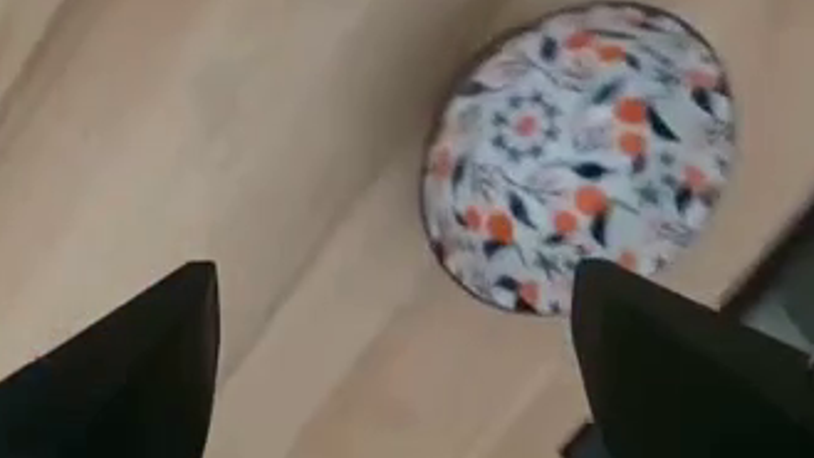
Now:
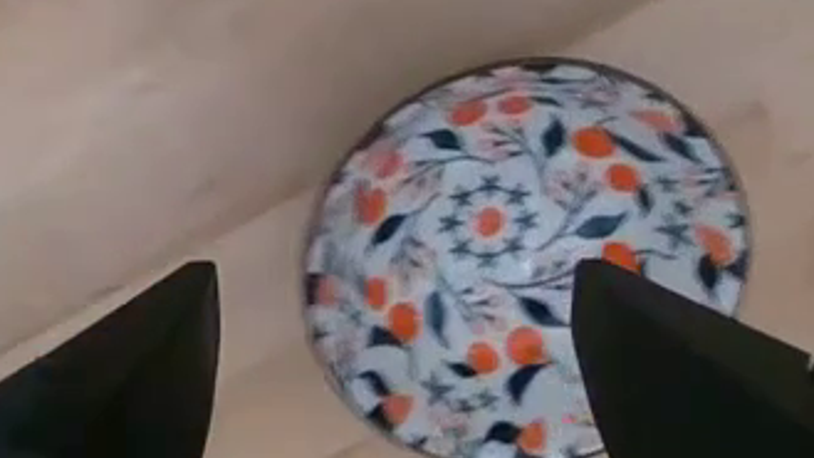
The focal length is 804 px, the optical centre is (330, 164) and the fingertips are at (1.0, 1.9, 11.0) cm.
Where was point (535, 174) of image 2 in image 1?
[544, 82]
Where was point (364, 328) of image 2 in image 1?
[479, 249]
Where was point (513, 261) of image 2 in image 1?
[556, 143]
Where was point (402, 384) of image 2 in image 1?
[523, 274]
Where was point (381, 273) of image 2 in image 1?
[469, 202]
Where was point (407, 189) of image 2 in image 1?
[461, 136]
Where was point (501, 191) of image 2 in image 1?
[524, 101]
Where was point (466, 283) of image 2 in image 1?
[528, 175]
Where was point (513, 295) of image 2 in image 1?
[567, 168]
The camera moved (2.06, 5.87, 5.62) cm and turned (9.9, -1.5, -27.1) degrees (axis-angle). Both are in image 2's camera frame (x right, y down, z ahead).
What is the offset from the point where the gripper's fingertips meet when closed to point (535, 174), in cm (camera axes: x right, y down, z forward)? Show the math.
Same point in image 1: (544, 82)
Lens distortion: small
Corrected for the turn = (544, 82) rotated by (-9.9, 1.5, 27.1) degrees = (549, 329)
Disparity in y = 329 - 174 = 155 px
Pixels from centre = 329 - 164 = 165 px
Depth = (focal length · move down - pixels from centre · move ahead) / disparity = (804 · 5.87 - 165 · 5.62) / 155 = (4719.48 - 927.3) / 155 = 3792.18 / 155 = 24.5 cm
Right of the camera = (x - centre x) · depth / focal length = (535 - 330) · 24.5 / 804 = 6.2 cm
Down from the camera = (y - centre y) · depth / focal length = (174 - 164) · 24.5 / 804 = 0.3 cm
Offset = (right, down, depth) - fingertips = (6.2, 0.3, 24.5) - (1.0, 1.9, 11.0) = (5.2, -1.6, 13.5) cm
Between the fingers? no
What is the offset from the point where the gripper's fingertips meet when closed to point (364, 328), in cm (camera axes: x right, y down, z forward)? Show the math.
Same point in image 1: (479, 249)
Lens distortion: small
Corrected for the turn = (479, 249) rotated by (-9.9, 1.5, 27.1) degrees = (416, 456)
Disparity in y = 456 - 328 = 128 px
Pixels from centre = 456 - 164 = 292 px
Depth = (focal length · move down - pixels from centre · move ahead) / disparity = (804 · 5.87 - 292 · 5.62) / 128 = (4719.48 - 1641.04) / 128 = 3078.44 / 128 = 24.1 cm
Right of the camera = (x - centre x) · depth / focal length = (364 - 330) · 24.1 / 804 = 1.0 cm
Down from the camera = (y - centre y) · depth / focal length = (328 - 164) · 24.1 / 804 = 4.9 cm
Offset = (right, down, depth) - fingertips = (1.0, 4.9, 24.1) - (1.0, 1.9, 11.0) = (0.0, 3.0, 13.1) cm
Between the fingers? no
